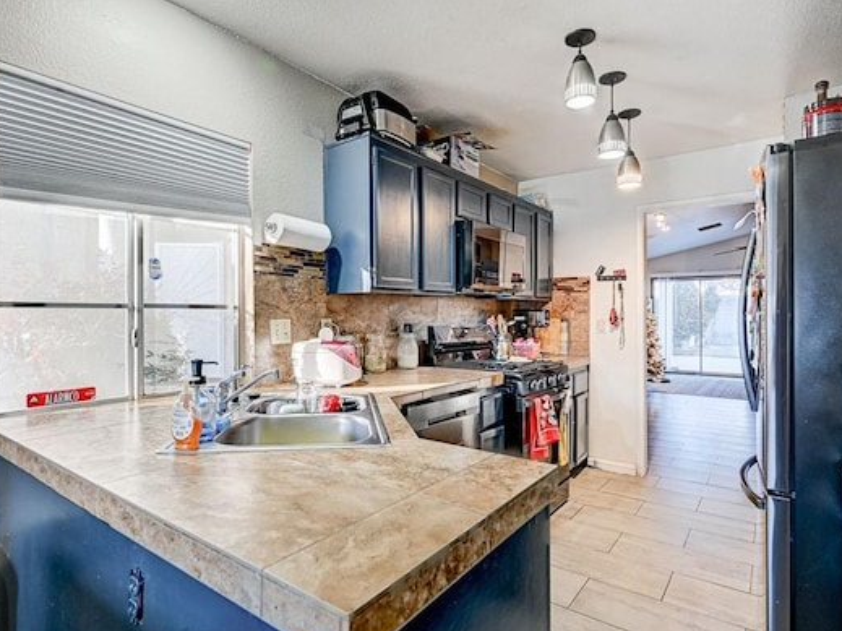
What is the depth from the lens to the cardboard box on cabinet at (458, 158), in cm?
314.3
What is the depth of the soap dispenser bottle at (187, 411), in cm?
124.6
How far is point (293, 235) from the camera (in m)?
2.295
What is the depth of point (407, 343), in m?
3.137
